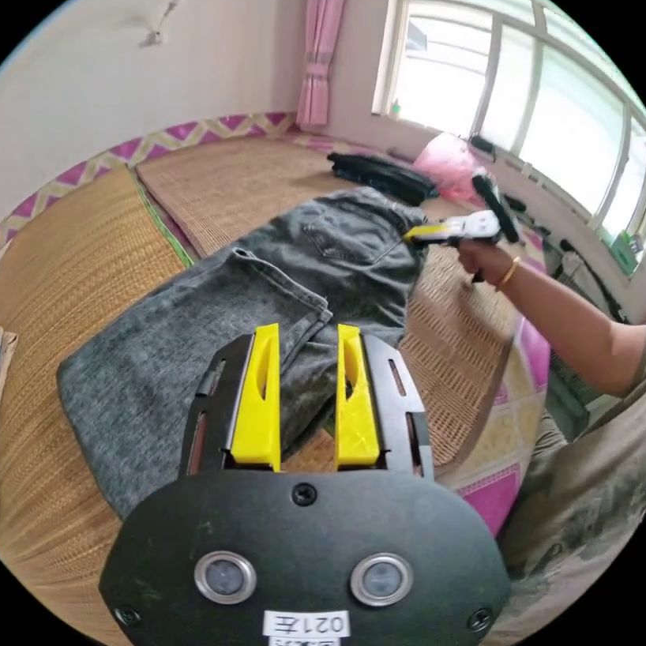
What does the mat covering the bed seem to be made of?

It looks like woven straw or a similar plant fibre.

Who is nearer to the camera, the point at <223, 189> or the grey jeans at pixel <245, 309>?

The grey jeans at pixel <245, 309>

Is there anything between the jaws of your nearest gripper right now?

No, the yellow-tipped jaws are open and don't appear to be gripping anything.

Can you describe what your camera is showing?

A pair of dark grey jeans lies on woven mats near a bright window, with an open yellow-tipped gripper in front and a person on the right holding another gripper at the jeans.

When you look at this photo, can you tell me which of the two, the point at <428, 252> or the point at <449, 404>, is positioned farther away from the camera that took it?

The point at <428, 252>

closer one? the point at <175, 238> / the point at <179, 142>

The point at <175, 238>

